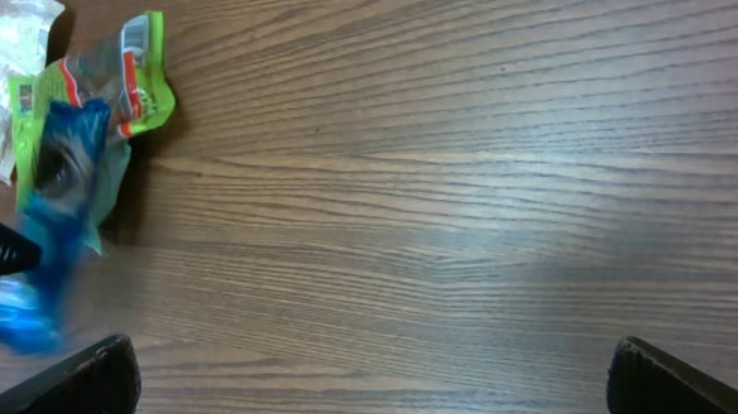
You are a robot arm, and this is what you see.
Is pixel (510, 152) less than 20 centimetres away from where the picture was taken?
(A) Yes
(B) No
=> (B)
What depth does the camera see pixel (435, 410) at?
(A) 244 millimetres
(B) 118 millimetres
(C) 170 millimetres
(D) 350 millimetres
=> (D)
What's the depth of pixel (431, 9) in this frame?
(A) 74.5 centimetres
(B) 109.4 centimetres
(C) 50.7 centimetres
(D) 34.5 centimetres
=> (D)
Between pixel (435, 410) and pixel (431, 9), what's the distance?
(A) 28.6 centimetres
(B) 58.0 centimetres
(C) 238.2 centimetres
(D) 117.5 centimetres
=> (A)
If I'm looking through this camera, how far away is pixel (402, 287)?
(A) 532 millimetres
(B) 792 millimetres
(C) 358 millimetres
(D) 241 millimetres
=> (C)
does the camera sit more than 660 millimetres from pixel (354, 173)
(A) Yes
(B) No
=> (B)
